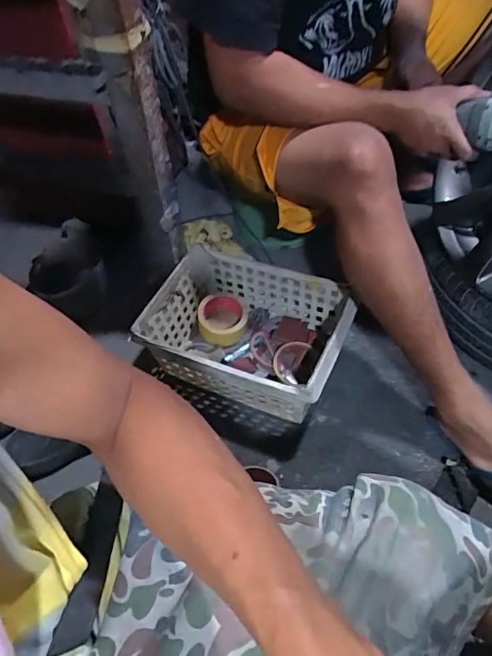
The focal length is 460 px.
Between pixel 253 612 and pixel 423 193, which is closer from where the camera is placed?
pixel 253 612

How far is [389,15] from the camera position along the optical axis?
32.77 inches

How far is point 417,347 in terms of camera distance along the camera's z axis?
0.686 m

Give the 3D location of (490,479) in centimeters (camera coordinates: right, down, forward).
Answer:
(36.5, 22.6, 69.4)

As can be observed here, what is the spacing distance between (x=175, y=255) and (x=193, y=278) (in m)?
0.072

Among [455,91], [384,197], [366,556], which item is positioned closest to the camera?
[366,556]

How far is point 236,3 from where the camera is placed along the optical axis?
66.2 cm

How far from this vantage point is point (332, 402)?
0.822 meters

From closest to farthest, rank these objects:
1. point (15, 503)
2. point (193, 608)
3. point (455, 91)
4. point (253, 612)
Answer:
1. point (253, 612)
2. point (15, 503)
3. point (193, 608)
4. point (455, 91)

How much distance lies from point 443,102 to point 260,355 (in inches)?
20.01

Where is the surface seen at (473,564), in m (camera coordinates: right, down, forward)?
(0.204, 0.212, 0.417)

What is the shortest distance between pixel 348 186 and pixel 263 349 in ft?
1.210

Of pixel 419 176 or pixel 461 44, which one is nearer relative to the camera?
pixel 461 44

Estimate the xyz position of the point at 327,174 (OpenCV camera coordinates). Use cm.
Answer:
(11.6, -21.9, 66.3)

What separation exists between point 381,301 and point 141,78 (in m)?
0.470

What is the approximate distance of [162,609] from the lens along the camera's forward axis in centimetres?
35.8

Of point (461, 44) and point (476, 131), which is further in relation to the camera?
point (461, 44)

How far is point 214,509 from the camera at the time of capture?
0.263 metres

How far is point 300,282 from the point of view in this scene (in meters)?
0.870

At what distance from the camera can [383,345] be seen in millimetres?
921

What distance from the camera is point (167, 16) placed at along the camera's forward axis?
39.60 inches

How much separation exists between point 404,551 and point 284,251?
0.875 m

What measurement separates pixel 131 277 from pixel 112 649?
1008 millimetres
